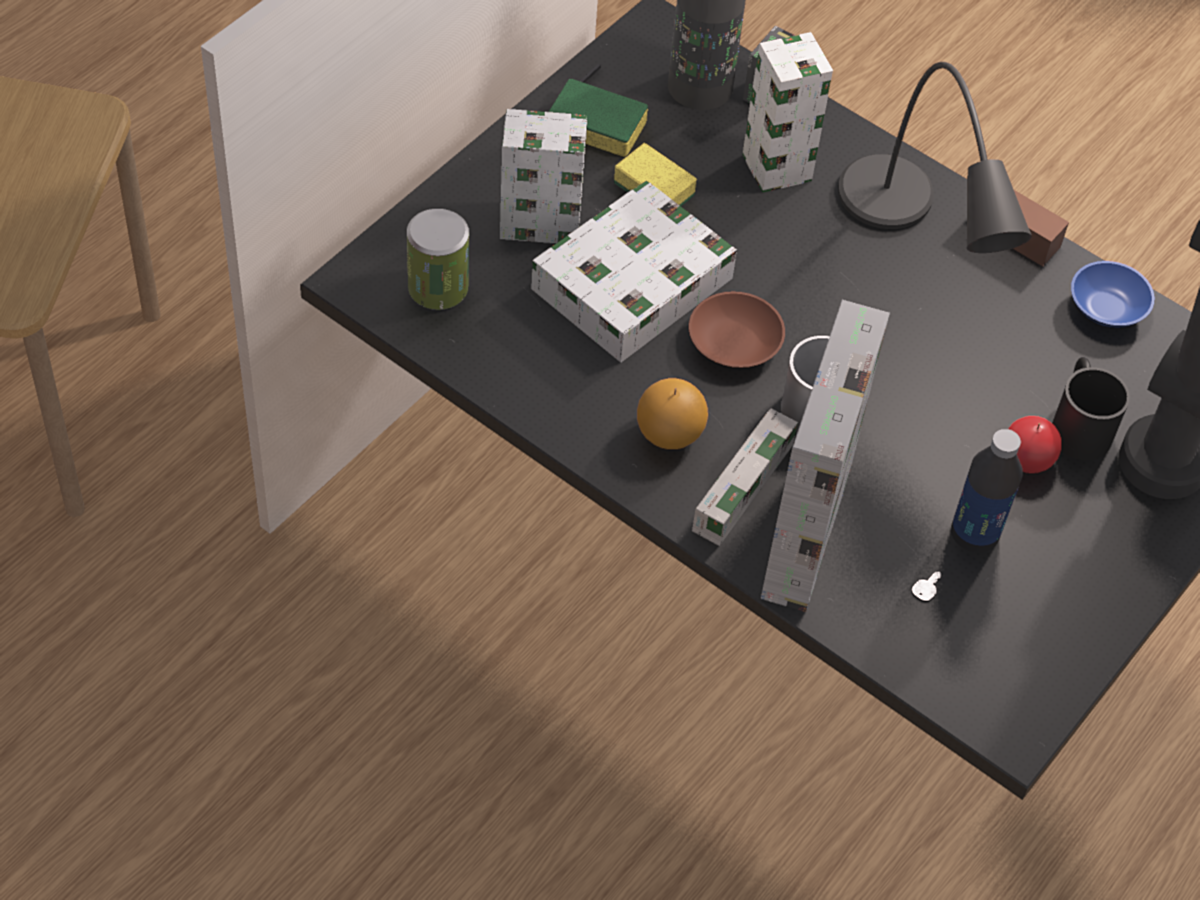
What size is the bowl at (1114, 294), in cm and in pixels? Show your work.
True span ~ 10.0 cm
Endpoints: (1072, 294), (1153, 294)
Apparent span = 1153 - 1072 = 81 px
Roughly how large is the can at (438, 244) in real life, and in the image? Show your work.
True span ~ 12.4 cm
Endpoints: (438, 209), (438, 309)
Apparent span = 309 - 209 = 100 px
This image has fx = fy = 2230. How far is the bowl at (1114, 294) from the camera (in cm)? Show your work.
Depth = focal length * true span / apparent span = 2230 * 10.0 / 81 = 275.3 cm
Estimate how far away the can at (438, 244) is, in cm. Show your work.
Depth = focal length * true span / apparent span = 2230 * 12.4 / 100 = 276.5 cm
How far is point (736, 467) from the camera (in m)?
2.573
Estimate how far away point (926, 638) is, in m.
2.505
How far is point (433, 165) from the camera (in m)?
3.082
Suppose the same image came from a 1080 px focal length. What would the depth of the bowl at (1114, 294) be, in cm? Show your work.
Depth = focal length * true span / apparent span = 1080 * 10.0 / 81 = 133.3 cm
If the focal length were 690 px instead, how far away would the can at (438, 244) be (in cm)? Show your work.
Depth = focal length * true span / apparent span = 690 * 12.4 / 100 = 85.6 cm
